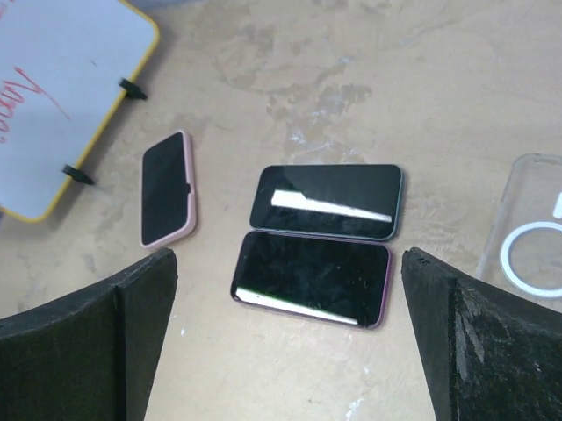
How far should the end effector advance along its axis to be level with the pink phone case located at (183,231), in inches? 7in more.
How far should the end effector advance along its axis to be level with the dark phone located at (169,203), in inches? 8in more.
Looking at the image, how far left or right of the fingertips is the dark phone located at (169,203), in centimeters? Probably 14cm to the left.
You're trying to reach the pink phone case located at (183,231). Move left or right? Left, no doubt.
